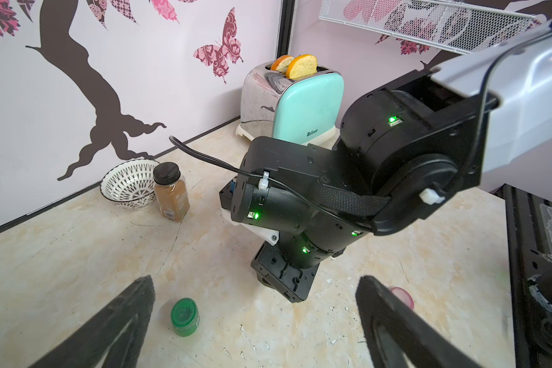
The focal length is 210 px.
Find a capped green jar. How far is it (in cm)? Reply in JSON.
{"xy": [185, 316], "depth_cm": 27.5}
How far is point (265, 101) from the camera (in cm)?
50.5
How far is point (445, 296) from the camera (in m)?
0.345
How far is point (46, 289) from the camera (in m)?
0.319
